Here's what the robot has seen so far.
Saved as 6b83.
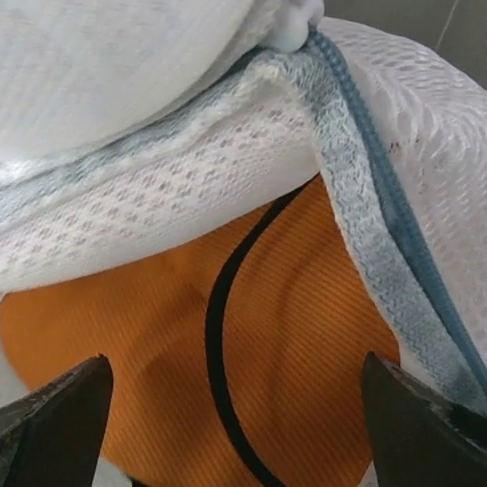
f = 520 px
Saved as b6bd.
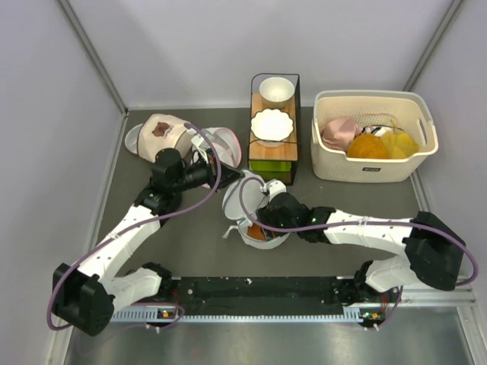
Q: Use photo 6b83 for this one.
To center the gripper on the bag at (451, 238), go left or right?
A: right
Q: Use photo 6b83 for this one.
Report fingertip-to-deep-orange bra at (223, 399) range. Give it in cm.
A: roughly 3.4 cm
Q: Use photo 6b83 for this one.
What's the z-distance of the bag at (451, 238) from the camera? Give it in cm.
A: roughly 11.2 cm
